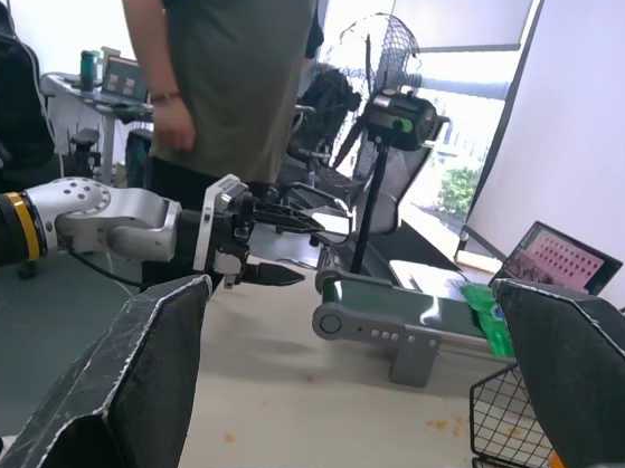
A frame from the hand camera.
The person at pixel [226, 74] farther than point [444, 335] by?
About 48.6 cm

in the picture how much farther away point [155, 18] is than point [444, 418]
About 45.7 cm

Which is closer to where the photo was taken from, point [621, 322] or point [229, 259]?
Point [621, 322]

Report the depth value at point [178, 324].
About 8.0 cm

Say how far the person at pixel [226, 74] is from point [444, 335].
About 73.7 cm

